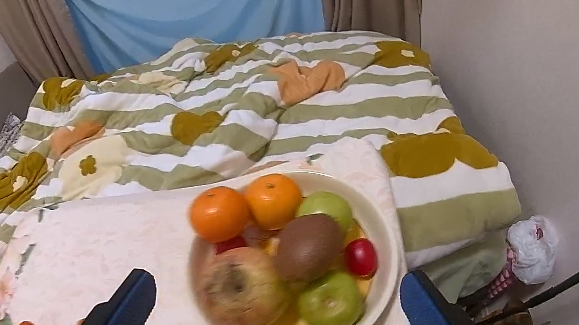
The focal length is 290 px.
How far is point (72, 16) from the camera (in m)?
1.116
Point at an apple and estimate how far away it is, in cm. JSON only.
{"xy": [329, 203], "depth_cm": 25.8}
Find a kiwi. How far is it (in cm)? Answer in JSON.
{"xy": [311, 240], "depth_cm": 20.7}
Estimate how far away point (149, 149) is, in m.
0.758
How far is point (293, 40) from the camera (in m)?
1.068
